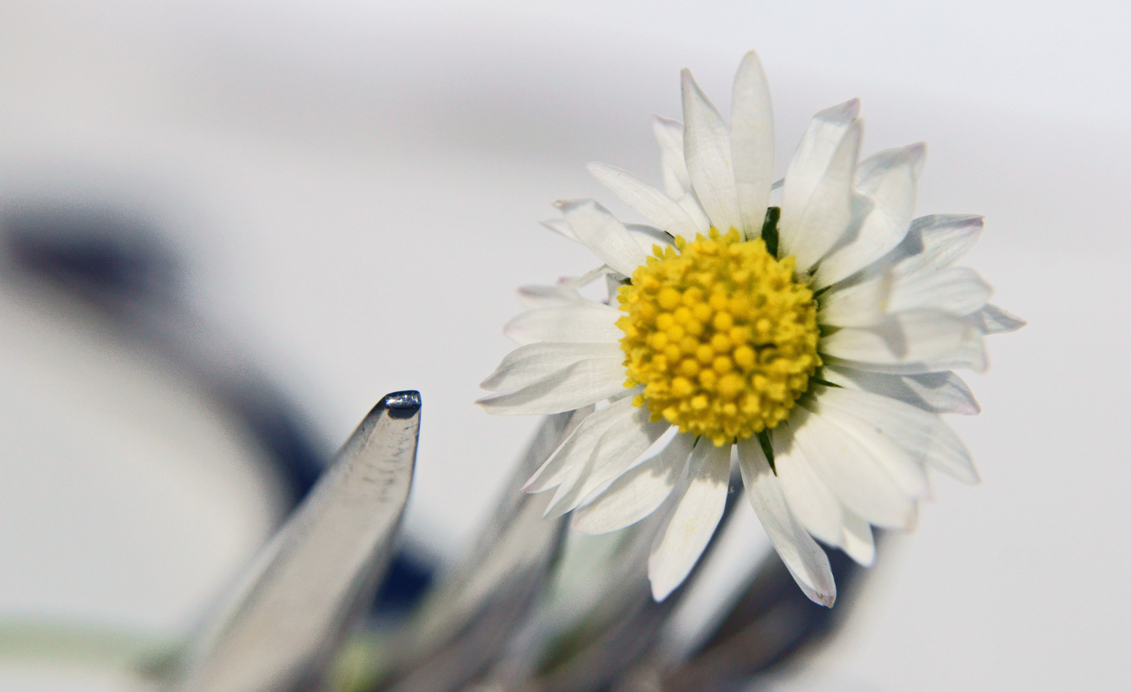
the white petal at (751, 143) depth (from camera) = 5 centimetres
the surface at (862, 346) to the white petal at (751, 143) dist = 1 centimetre
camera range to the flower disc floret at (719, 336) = 5 centimetres
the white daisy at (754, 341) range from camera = 5 centimetres
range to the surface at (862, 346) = 4 centimetres
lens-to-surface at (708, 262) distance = 5 centimetres
